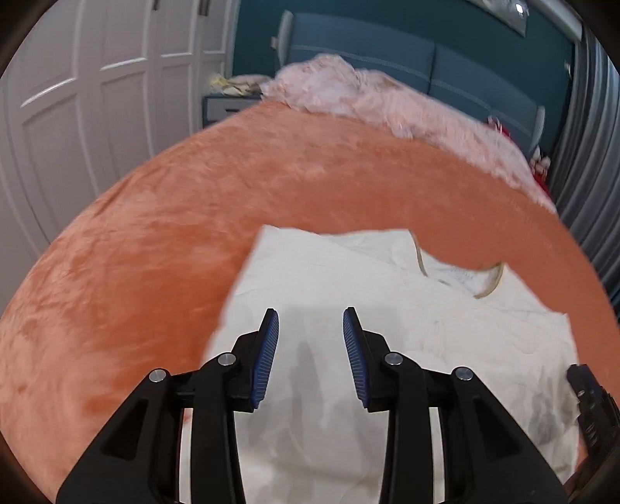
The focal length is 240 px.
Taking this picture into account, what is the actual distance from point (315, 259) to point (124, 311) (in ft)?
0.684

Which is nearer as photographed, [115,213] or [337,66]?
[115,213]

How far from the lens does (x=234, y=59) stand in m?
1.295

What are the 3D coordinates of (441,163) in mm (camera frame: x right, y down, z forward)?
(474, -321, 722)

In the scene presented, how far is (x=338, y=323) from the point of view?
0.175m

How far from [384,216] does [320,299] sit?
25.5 centimetres

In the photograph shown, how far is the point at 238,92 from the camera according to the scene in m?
1.196

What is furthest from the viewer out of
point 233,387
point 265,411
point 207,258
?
point 207,258

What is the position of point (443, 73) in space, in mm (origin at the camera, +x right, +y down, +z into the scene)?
(838, -1124, 1003)

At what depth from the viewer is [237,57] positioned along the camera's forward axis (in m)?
1.287

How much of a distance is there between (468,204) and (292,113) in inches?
28.97

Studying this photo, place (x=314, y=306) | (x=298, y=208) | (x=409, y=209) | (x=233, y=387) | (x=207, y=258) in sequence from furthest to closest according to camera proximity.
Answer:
1. (x=409, y=209)
2. (x=298, y=208)
3. (x=207, y=258)
4. (x=314, y=306)
5. (x=233, y=387)

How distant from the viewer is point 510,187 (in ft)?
2.693

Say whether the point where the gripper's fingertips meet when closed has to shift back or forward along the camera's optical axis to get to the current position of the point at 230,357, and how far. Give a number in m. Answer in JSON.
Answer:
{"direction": "back", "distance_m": 0.054}

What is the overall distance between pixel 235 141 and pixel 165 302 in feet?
1.557

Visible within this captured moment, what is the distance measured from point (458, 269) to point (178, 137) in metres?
1.531

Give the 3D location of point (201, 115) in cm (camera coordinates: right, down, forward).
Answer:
(-73.4, -93.2, 131.4)

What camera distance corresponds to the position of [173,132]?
3.677ft

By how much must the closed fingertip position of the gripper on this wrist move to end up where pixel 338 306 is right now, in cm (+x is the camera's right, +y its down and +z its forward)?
(2.3, 0.8, 5.4)

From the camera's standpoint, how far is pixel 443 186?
559mm

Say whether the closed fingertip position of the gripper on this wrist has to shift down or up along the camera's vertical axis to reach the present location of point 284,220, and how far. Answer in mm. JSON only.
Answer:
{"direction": "up", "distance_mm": 82}

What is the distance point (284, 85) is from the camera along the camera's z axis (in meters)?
0.956

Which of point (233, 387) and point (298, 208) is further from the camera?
point (298, 208)

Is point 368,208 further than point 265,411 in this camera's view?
Yes

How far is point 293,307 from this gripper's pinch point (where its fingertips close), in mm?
56

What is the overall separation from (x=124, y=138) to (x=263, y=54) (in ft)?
3.640

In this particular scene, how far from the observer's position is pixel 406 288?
0.198 m
